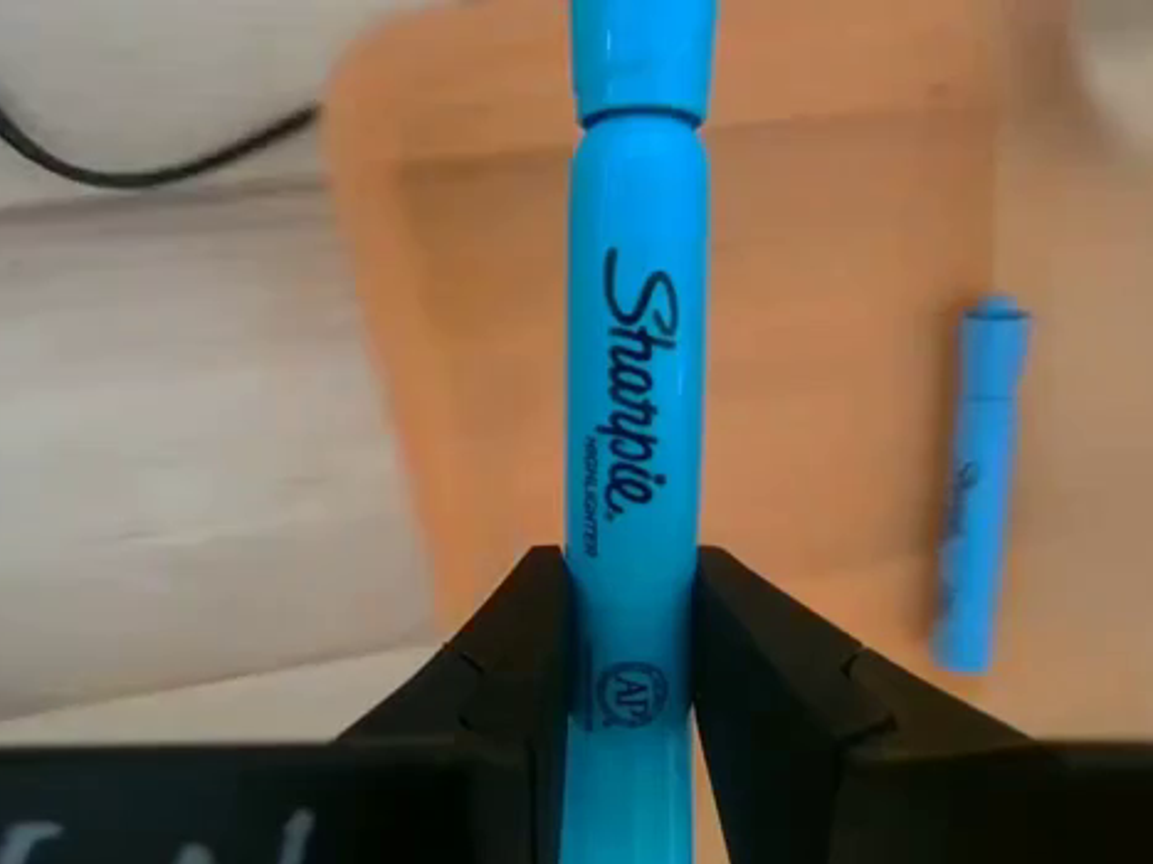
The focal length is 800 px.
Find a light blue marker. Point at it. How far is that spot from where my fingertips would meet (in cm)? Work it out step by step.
Where the fingertips would meet: at (633, 591), depth ≈ 11.0 cm
Light blue marker: at (625, 371), depth ≈ 8.8 cm
Forward = object depth - fingertip depth = 8.8 - 11.0 = -2.2 cm
Right of the fingertips ≈ -0.3 cm
Down from the fingertips ≈ -2.8 cm
Distance = √(forward² + right² + down²) = √((-2.2)² + (-0.3)² + (-2.8)²) = 3.6 cm
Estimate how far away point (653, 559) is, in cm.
9.0
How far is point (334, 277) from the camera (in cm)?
20.8
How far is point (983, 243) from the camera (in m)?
0.236
